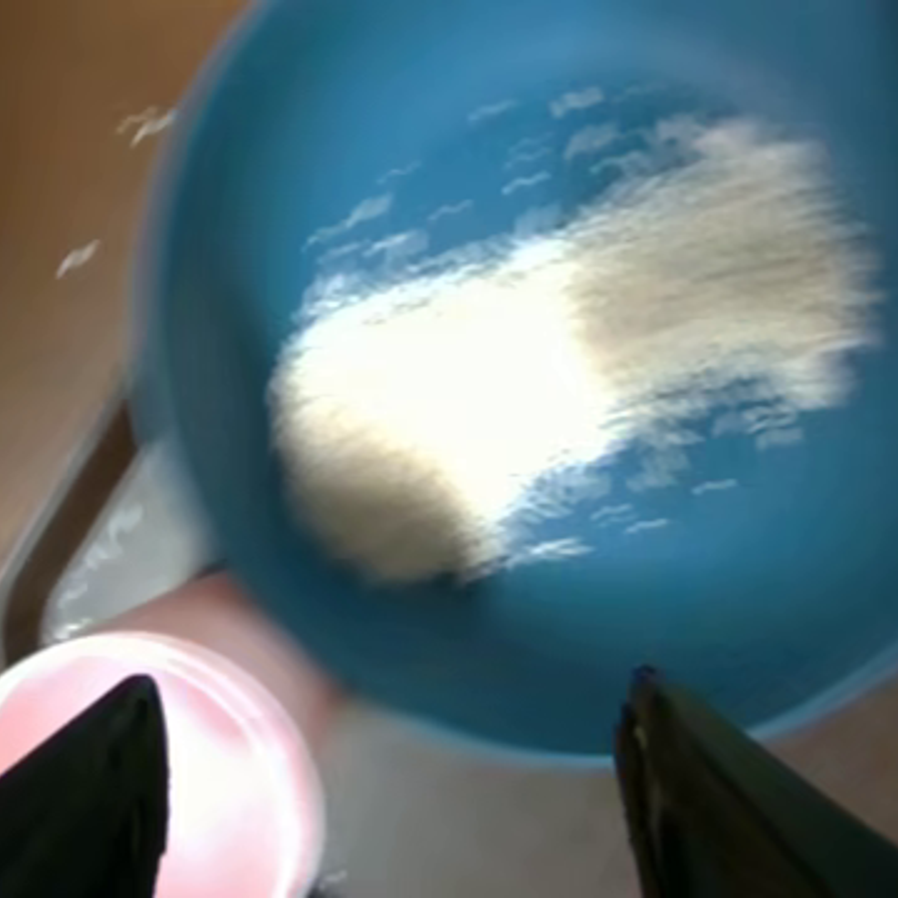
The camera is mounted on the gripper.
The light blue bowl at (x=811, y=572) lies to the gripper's right.
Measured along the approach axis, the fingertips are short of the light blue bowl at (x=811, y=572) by 9.9 cm.
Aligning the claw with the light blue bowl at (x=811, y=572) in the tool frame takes 10.8 cm right and 4.1 cm down.
